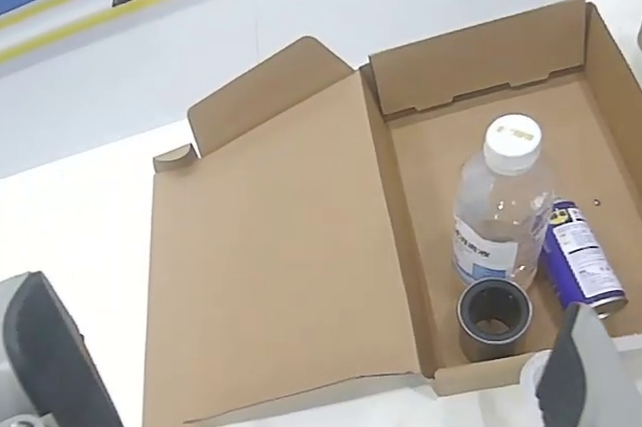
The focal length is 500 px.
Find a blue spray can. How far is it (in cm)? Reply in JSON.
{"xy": [585, 260], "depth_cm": 37.3}
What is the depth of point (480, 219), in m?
0.319
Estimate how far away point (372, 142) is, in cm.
44.6
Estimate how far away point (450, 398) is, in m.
0.404
